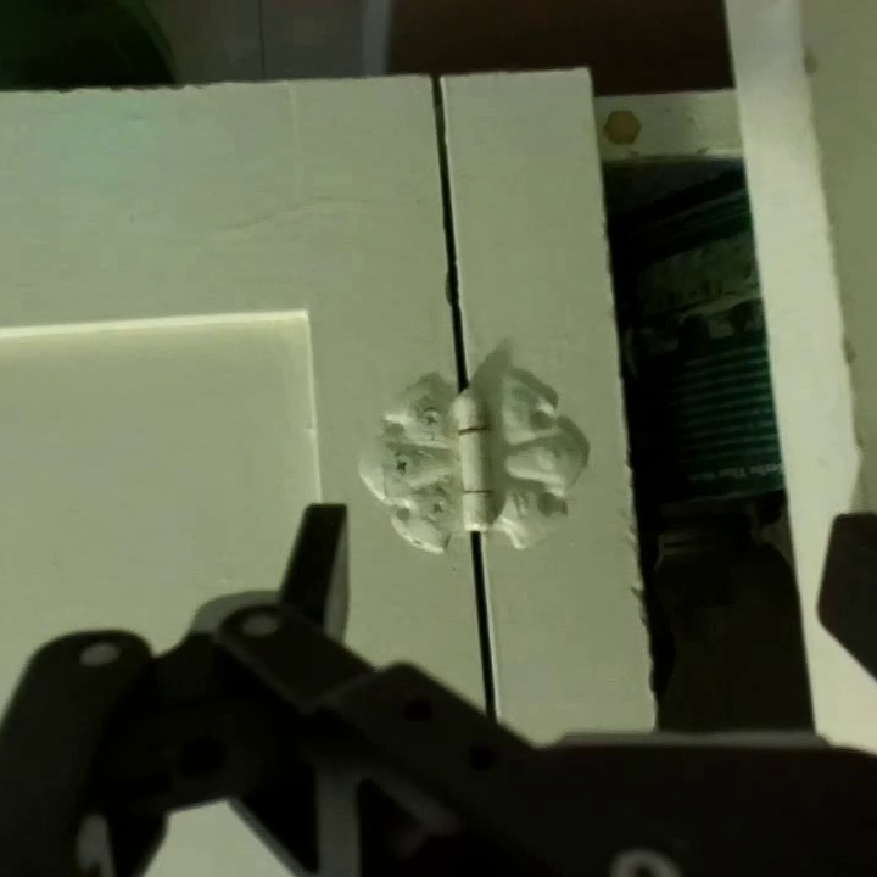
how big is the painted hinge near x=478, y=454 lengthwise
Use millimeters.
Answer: Approx. 65 mm
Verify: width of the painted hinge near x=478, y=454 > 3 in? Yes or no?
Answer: No
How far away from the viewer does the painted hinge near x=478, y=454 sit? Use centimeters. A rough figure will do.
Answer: Approx. 25 cm
